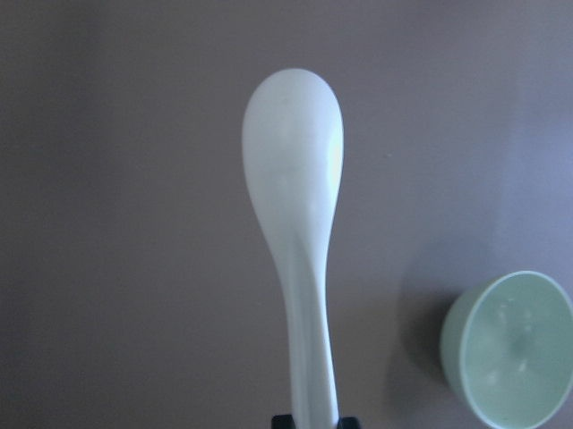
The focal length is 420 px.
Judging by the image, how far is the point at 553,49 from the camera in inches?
17.93

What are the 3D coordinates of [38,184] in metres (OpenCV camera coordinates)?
(-0.168, -0.022, 0.280)

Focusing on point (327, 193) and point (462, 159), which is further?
point (462, 159)

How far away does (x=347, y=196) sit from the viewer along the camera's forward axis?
0.359 metres

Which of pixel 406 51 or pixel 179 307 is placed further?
pixel 406 51

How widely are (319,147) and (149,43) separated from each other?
22.1 cm

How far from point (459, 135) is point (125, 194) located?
12.14 inches

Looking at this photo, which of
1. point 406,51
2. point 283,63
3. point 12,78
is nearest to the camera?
point 12,78

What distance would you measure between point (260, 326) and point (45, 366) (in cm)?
15.0

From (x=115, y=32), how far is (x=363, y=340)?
1.019 feet

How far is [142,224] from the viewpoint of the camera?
0.301m

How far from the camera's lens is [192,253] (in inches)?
12.27

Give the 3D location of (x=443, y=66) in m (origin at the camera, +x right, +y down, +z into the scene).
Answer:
(0.151, -0.146, 0.402)

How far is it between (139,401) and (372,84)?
1.044ft

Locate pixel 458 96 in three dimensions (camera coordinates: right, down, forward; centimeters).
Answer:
(16.8, -11.7, 40.6)

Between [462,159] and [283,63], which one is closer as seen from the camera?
[283,63]

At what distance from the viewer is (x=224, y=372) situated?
1.032 feet

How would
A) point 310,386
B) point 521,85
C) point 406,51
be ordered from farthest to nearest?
point 521,85
point 406,51
point 310,386

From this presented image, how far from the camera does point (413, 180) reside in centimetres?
38.2

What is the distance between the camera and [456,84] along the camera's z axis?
1.332 feet

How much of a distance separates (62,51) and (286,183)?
23.5cm

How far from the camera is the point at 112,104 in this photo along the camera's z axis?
299 millimetres

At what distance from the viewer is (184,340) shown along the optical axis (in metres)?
0.306
